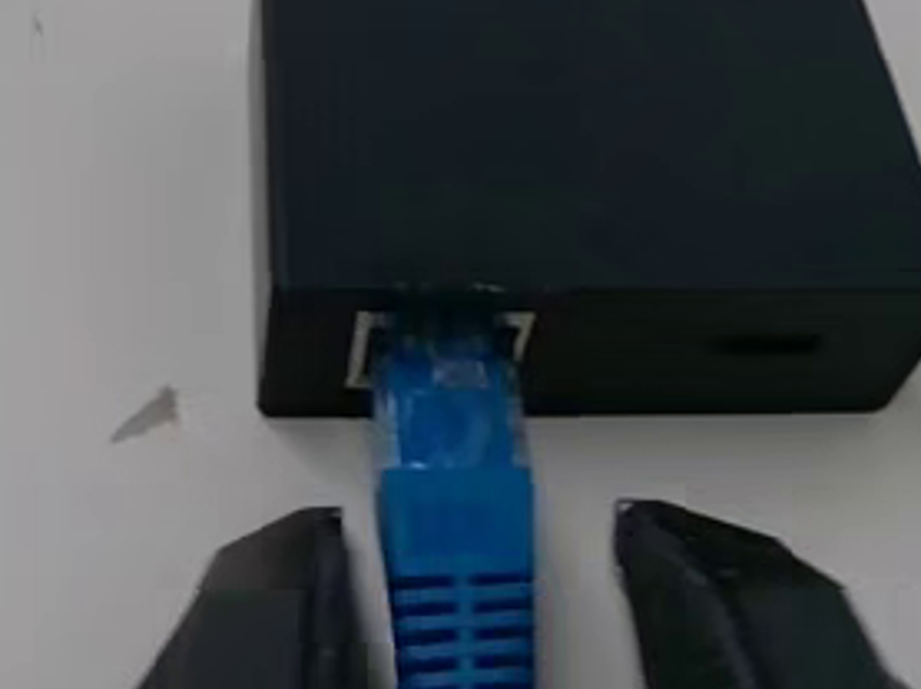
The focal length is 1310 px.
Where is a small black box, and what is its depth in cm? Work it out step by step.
Position in the image: (607, 130)
Opposite edges: (260, 159), (916, 153)
Apparent size = √((916 − 260)² + (159 − 153)²) = 656 px
True size ≈ 5.8 cm
Depth = focal length × true size ÷ apparent size = 1310 × 5.8 ÷ 656 = 11.6 cm
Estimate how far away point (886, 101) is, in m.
0.118
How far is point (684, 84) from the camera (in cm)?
11.6
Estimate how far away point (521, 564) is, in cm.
9.8
